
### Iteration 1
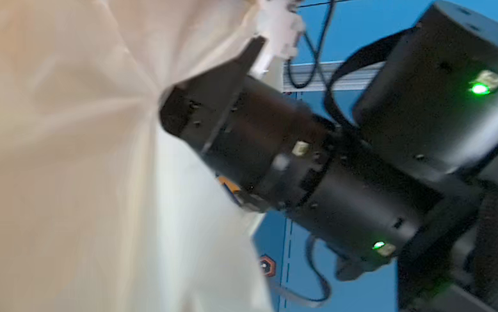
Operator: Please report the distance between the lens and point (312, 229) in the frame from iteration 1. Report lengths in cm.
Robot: Depth: 26.1cm.
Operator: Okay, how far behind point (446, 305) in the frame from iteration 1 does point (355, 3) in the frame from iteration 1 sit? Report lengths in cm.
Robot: Roughly 67.0cm farther from the camera.

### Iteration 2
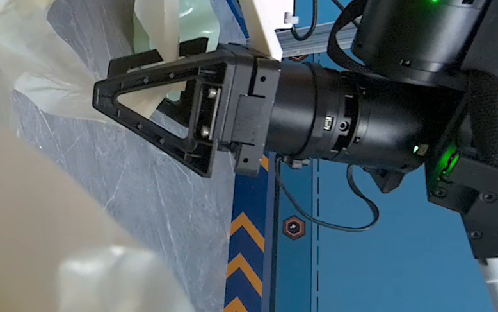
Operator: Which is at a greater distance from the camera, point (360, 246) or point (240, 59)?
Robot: Point (360, 246) is further away.
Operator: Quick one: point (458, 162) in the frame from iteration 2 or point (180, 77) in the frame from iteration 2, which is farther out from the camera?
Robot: Point (458, 162) in the frame from iteration 2 is more distant.
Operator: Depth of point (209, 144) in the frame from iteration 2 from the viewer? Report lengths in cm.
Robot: I'd say 24.9cm.
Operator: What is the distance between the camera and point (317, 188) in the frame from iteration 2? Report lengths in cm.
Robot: I'd say 99.1cm.
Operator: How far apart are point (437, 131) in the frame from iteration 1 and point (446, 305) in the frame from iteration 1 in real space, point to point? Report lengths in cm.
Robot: I get 7.1cm.
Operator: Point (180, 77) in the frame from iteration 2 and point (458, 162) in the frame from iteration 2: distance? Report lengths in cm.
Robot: It comes to 15.2cm.
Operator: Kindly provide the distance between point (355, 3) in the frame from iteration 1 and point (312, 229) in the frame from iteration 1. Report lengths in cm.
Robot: Around 72.6cm, point to point.
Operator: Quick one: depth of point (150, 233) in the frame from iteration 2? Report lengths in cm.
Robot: 61.7cm.
